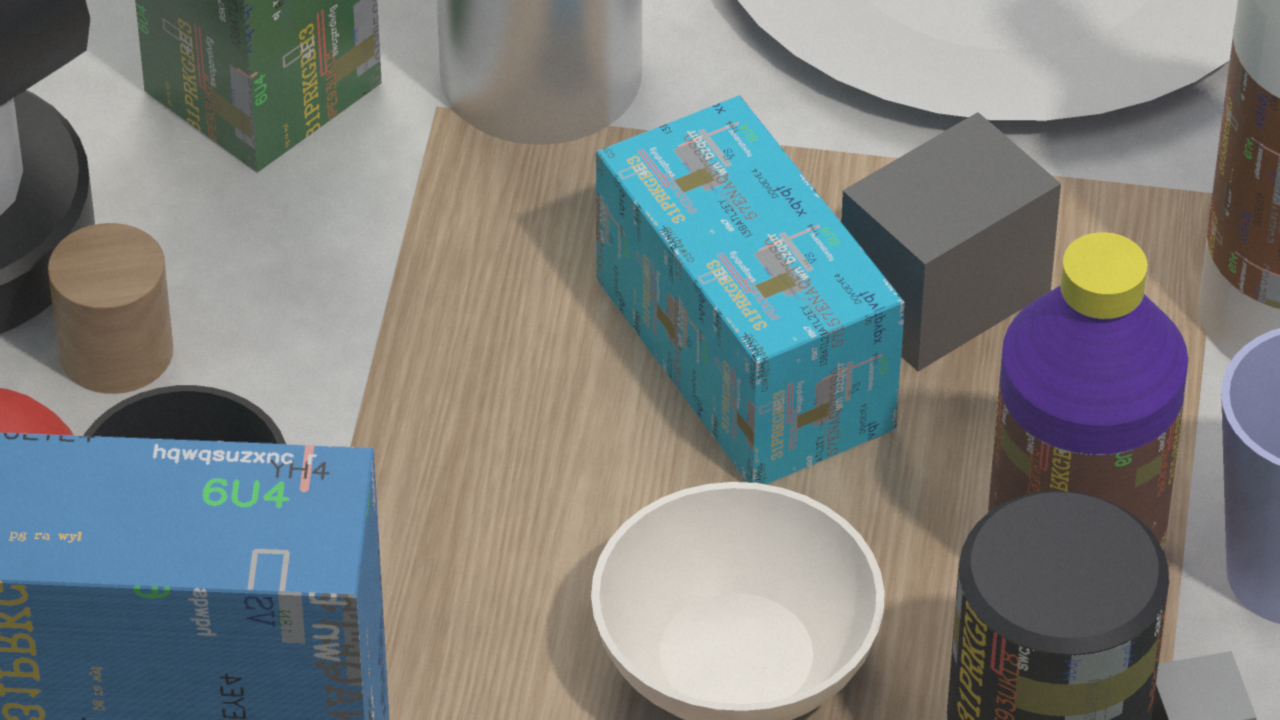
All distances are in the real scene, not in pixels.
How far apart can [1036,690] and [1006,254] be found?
0.253m

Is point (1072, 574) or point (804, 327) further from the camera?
point (804, 327)

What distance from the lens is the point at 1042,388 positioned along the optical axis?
176.9 cm

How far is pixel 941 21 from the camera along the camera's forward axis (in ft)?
6.752

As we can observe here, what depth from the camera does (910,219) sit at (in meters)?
1.902

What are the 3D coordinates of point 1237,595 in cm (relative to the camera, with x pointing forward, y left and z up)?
(185.6, -22.6, -8.9)

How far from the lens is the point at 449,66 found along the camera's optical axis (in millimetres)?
2012

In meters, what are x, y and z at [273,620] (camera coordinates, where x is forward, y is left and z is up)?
(1.600, 0.119, -0.085)

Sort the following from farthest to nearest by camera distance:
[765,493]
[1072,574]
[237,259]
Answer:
1. [237,259]
2. [765,493]
3. [1072,574]

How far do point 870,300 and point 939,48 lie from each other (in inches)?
8.63

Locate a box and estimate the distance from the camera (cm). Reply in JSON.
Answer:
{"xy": [748, 291], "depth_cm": 185.9}

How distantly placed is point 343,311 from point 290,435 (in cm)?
6.8

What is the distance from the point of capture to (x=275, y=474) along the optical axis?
1622 mm

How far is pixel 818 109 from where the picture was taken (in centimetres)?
202.9

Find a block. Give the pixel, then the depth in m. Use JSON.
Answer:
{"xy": [957, 234], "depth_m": 1.896}

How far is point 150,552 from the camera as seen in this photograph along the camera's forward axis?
5.250ft

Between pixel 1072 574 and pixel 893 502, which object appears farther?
pixel 893 502

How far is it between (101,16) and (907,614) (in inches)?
18.03

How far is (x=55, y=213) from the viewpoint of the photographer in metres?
1.941
